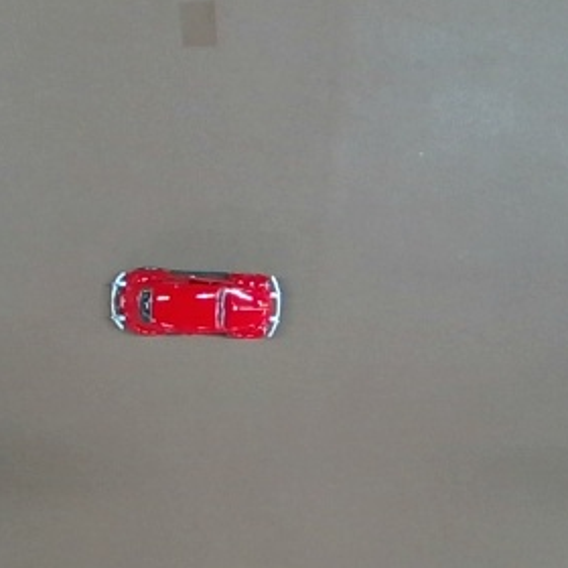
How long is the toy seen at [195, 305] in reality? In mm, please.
120
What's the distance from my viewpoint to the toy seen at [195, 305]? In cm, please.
53.7
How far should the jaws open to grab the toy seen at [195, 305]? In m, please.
0.044
